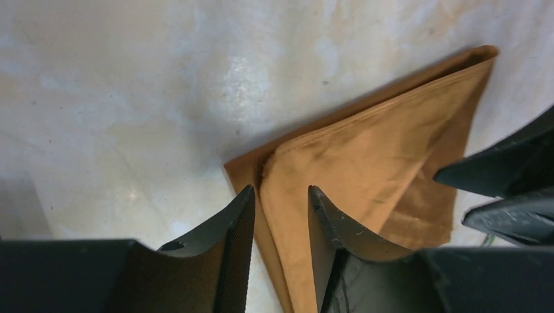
Should you shift left or right to be lined up with the cloth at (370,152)?
right
In the direction the fingers point, how far is the cloth ahead of the jaws, in centimetres? Number only.
6.3
